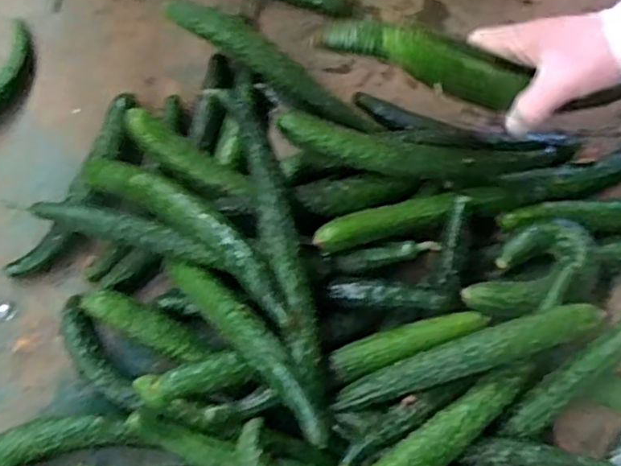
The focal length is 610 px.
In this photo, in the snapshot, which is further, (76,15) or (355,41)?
(76,15)

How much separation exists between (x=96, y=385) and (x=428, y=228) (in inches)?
11.77

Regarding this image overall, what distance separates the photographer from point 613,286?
0.55 metres

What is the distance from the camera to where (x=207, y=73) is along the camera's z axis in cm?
57.8

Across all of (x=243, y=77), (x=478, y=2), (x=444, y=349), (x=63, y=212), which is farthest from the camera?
(x=478, y=2)

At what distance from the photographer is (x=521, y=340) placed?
0.43 meters

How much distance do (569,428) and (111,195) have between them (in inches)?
16.80

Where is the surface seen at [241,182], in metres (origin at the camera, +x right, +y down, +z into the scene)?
(-0.058, -0.042, 0.507)

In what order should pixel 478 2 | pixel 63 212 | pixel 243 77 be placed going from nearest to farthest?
pixel 63 212 → pixel 243 77 → pixel 478 2

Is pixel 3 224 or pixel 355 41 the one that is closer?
pixel 355 41

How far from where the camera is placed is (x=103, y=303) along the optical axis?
0.49 m

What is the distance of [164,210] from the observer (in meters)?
0.48

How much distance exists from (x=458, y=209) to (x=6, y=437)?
0.40 metres

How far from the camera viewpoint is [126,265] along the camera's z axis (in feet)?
1.71

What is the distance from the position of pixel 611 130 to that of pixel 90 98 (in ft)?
1.64

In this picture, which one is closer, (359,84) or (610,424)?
(610,424)

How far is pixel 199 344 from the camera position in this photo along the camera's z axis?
503 mm

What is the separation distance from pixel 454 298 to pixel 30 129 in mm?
419

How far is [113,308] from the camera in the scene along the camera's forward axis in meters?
0.49

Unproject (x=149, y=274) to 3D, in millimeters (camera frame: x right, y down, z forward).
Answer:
(-142, 37, 528)

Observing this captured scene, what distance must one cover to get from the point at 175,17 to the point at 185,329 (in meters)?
0.28

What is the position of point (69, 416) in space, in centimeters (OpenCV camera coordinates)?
(-20.0, 15.2, 49.0)

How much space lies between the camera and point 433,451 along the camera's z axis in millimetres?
420
